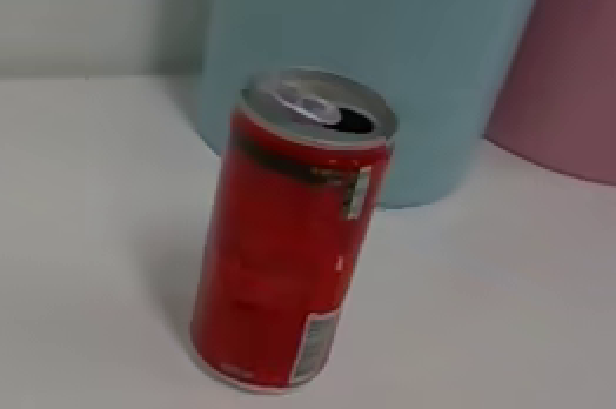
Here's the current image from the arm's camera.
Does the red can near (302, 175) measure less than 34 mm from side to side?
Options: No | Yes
No
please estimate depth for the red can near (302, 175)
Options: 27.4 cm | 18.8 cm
27.4 cm
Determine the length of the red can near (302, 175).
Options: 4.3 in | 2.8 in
4.3 in
